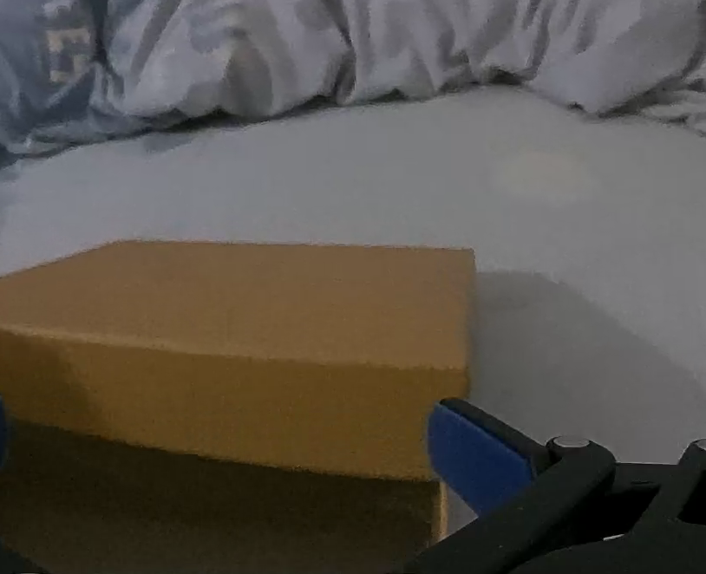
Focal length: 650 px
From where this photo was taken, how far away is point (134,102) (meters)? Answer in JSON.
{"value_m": 0.724}
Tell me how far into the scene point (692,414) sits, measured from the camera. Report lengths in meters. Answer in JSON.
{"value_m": 0.372}
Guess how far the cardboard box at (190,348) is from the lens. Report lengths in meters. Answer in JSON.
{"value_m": 0.244}
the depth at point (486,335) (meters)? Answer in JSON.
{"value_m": 0.449}
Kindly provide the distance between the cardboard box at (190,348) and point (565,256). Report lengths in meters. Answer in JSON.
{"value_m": 0.354}
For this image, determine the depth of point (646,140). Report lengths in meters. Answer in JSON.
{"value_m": 0.624}
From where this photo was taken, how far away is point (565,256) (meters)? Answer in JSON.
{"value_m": 0.505}
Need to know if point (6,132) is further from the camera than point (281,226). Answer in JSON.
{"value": true}
